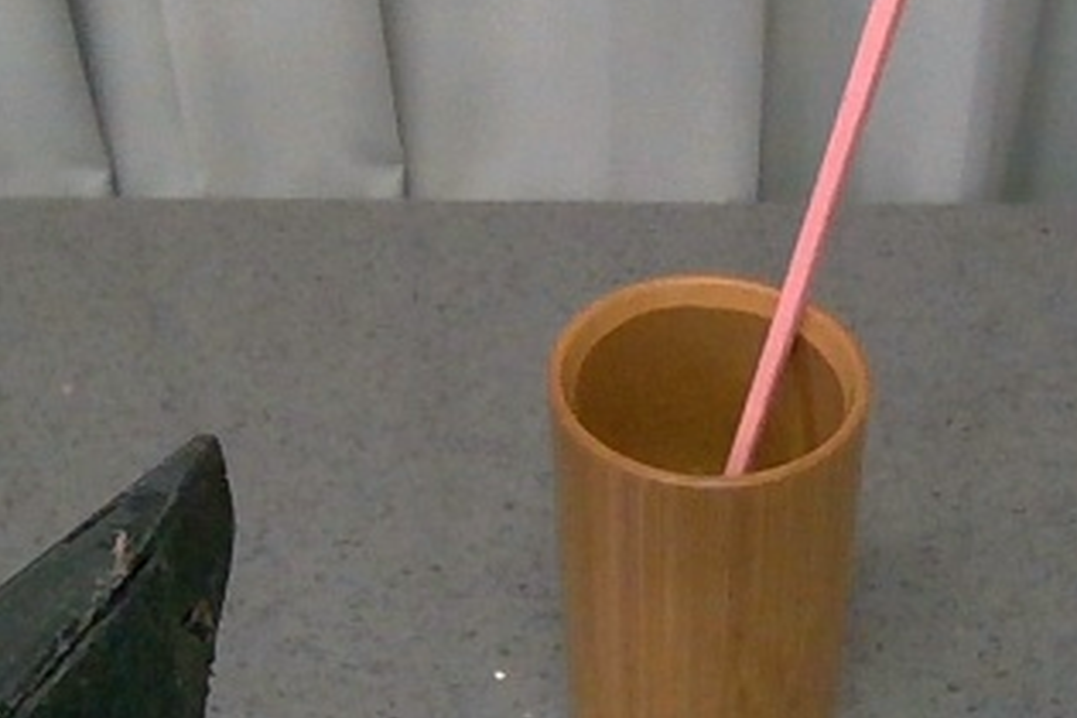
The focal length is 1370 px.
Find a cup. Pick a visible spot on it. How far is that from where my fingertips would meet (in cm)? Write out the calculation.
Where the fingertips would meet: pixel (757, 472), depth ~ 10.0 cm
Cup: pixel (706, 579), depth ~ 33.1 cm
Ahead = object depth - fingertip depth = 33.1 - 10.0 = 23.1 cm
Right of the fingertips ~ 0.6 cm
Down from the fingertips ~ 7.8 cm
Distance = sqrt(ahead**2 + right**2 + down**2) = sqrt(23.1**2 + 0.6**2 + 7.8**2) = 24.4 cm
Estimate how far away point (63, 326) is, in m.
0.573
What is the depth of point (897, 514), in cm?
48.1
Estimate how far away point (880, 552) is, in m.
0.467
